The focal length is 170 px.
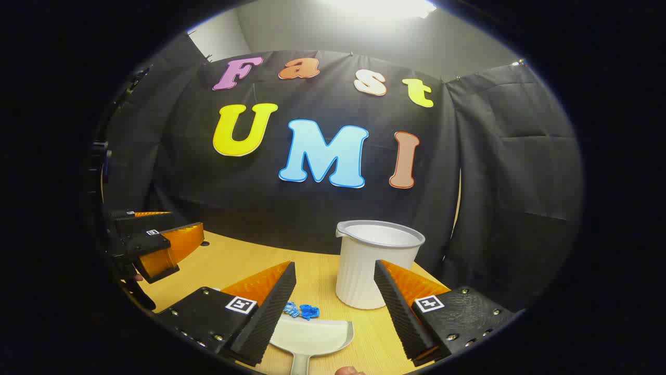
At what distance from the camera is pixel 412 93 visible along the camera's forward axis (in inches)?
28.92

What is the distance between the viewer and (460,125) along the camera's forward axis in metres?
0.704

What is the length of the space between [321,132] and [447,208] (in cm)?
75.4

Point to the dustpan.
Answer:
(311, 333)

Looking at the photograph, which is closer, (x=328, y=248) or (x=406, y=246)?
(x=406, y=246)

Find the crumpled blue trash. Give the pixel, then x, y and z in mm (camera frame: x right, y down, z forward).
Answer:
(305, 310), at (-68, 319, 296)

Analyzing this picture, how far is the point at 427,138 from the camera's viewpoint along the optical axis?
0.733 m

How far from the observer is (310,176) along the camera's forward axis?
2.232 ft

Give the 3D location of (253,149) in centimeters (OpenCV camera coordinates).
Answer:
(-35.6, -20.8, 65.0)

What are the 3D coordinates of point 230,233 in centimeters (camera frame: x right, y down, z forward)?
(-49.2, 22.3, 65.5)

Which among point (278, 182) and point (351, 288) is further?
point (278, 182)

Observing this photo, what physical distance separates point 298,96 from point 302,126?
0.198 meters

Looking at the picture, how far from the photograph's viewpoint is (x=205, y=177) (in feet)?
2.042

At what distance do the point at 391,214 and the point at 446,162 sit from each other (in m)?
0.438

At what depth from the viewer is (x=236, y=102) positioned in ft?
2.041

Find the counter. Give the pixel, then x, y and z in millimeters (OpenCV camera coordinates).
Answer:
(244, 260), at (-322, 282, 489)

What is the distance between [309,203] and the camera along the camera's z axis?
68.6 cm

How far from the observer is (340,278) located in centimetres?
38.0

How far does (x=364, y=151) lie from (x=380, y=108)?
28.3 centimetres

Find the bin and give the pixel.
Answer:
(372,265)
